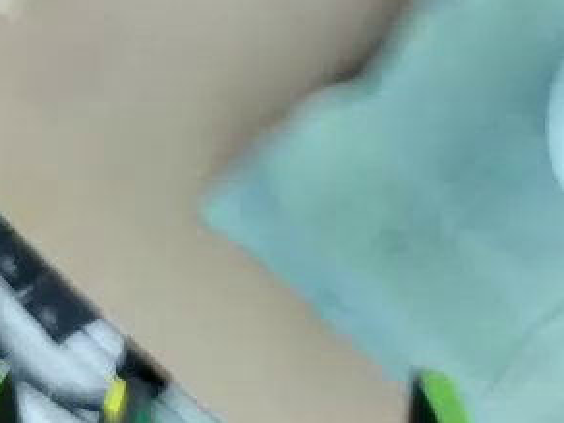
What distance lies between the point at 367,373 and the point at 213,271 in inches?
4.60

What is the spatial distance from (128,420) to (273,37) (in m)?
0.40

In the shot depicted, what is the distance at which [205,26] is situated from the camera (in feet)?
1.21

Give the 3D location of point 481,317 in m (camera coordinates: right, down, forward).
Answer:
(0.115, 0.060, 0.386)

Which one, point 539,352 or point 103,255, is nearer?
point 539,352

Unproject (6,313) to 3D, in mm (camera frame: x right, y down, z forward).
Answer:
(-270, 102, 649)

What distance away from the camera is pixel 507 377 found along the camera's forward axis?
0.39m

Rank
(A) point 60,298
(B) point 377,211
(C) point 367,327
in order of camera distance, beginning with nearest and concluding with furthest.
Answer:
(B) point 377,211 < (C) point 367,327 < (A) point 60,298

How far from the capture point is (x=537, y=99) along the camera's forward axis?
0.34 metres

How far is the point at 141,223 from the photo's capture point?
0.42 m

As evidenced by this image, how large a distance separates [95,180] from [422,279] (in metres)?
0.20

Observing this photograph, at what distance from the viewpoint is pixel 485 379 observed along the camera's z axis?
0.39 meters

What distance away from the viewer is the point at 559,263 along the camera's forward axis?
372 mm

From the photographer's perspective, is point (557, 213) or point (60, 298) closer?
point (557, 213)

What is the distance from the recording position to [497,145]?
35.3 cm

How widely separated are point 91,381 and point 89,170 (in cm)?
32.1

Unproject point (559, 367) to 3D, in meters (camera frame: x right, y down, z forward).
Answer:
(0.168, 0.093, 0.393)

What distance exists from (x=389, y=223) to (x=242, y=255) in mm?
95

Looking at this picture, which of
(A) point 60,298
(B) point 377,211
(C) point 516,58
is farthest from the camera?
(A) point 60,298

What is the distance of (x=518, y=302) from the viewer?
1.257 feet

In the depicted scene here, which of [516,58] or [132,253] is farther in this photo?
[132,253]

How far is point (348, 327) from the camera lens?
411mm

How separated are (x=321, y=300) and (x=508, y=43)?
0.588 ft
